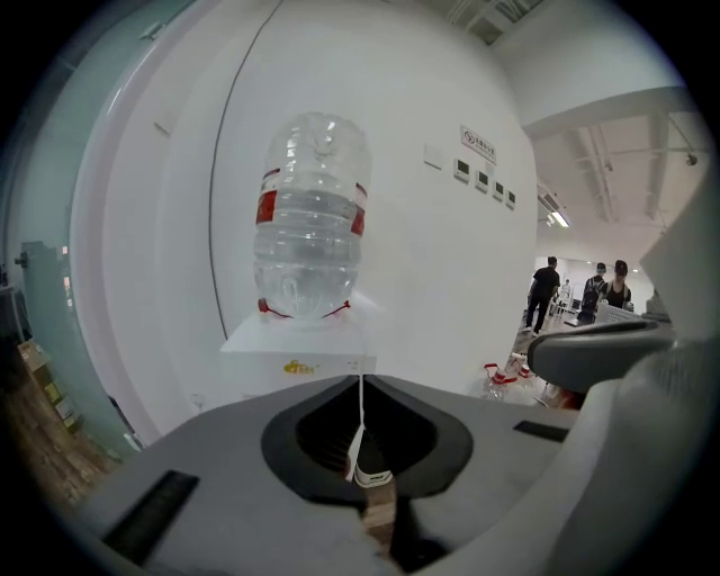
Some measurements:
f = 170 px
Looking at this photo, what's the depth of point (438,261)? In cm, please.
Point (438,261) appears at a camera distance of 65.7 cm.

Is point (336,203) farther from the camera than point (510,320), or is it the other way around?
Of point (336,203) and point (510,320), the one farther from the camera is point (510,320).

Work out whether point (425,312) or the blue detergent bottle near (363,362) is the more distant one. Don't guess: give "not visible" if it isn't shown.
not visible

